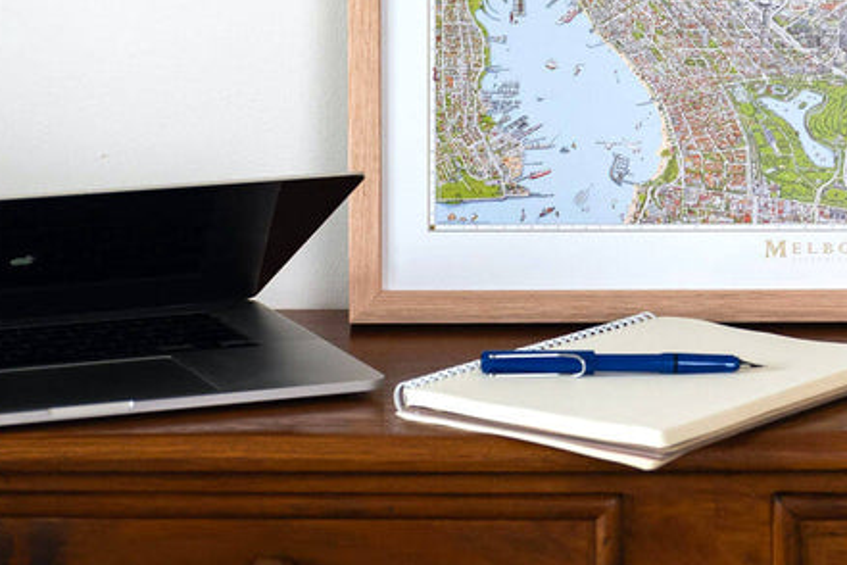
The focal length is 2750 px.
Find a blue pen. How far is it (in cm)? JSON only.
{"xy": [611, 364], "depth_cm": 140.7}
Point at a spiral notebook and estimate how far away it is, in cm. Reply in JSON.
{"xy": [648, 398], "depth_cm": 134.5}
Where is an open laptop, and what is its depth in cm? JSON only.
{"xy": [22, 308], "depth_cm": 146.9}
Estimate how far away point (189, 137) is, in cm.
162.0
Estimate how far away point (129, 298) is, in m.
1.488
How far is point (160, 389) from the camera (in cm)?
136.5
